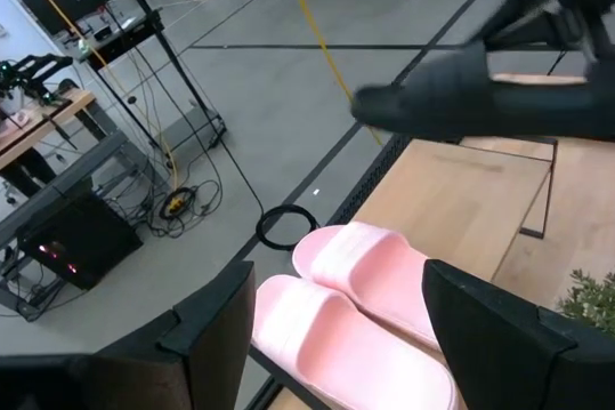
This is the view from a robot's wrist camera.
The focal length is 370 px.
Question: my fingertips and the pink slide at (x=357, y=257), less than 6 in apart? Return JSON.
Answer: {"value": false}

